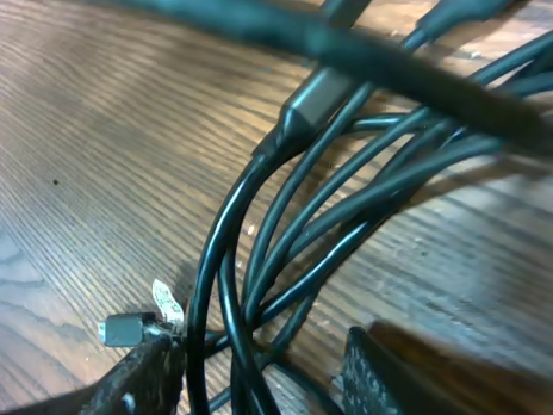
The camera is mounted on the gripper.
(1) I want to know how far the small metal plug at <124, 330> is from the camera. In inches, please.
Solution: 5.8 inches.
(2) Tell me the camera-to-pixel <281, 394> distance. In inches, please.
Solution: 4.6 inches.
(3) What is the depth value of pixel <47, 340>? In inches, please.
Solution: 7.4 inches.
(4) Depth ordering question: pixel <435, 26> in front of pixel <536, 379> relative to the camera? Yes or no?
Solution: No.
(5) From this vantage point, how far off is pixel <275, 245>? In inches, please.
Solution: 4.4 inches.
